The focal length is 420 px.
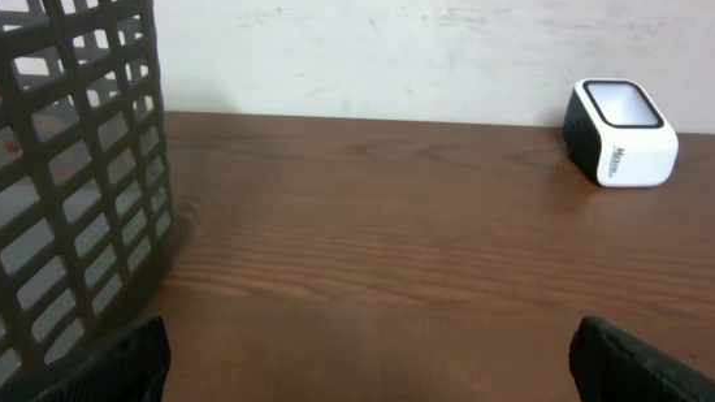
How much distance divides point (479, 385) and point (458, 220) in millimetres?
176

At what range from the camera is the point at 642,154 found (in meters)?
0.44

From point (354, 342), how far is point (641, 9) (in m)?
0.54

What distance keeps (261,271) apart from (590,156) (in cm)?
37.6

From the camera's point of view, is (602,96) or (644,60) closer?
(602,96)

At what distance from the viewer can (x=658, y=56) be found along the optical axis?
54.3 centimetres

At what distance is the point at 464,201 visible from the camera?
43.9 cm

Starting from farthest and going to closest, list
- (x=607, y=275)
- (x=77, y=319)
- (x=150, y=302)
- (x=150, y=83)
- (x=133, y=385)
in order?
(x=607, y=275), (x=150, y=302), (x=150, y=83), (x=77, y=319), (x=133, y=385)

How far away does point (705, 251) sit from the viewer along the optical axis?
1.223ft

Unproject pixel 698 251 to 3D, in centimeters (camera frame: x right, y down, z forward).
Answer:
(31.1, 4.6, 37.3)

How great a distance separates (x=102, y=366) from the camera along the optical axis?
7.5 cm

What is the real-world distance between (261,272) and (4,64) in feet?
0.74

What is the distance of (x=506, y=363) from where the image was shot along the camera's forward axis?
27.9cm

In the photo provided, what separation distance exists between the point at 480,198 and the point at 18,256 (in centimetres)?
37.9

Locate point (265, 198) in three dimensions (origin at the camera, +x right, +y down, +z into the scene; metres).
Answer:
(-0.095, -0.003, 0.442)

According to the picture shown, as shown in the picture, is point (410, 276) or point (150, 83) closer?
point (150, 83)

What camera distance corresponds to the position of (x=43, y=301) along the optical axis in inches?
8.06

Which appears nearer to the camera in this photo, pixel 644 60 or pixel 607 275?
pixel 607 275

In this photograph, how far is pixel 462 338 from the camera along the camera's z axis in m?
0.29

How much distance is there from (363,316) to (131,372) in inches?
9.41

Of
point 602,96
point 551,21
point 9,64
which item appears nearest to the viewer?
point 9,64

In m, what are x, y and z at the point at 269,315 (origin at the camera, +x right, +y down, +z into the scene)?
(-0.064, 0.084, 0.313)

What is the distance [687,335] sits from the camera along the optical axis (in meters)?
0.30
